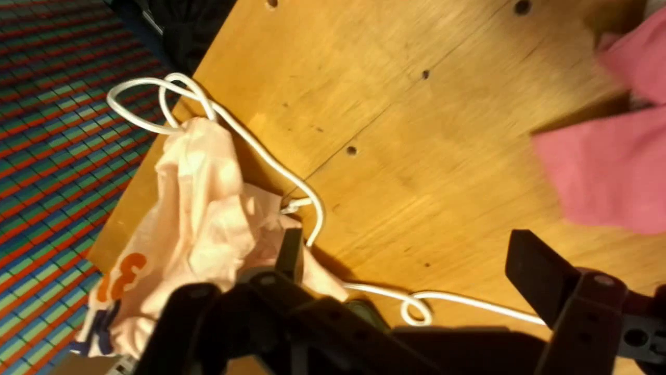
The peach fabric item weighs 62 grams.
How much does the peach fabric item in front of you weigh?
The peach fabric item weighs 62 grams.
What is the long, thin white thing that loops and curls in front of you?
A white cord
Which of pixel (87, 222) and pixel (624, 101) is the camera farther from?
Pixel (87, 222)
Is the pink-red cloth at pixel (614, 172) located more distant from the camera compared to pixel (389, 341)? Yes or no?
Yes
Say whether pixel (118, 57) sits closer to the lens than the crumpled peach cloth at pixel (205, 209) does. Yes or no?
No
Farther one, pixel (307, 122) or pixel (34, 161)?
Pixel (34, 161)
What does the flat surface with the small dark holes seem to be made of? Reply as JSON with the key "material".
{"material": "wood"}
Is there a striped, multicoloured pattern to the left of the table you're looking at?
Yes, there is.
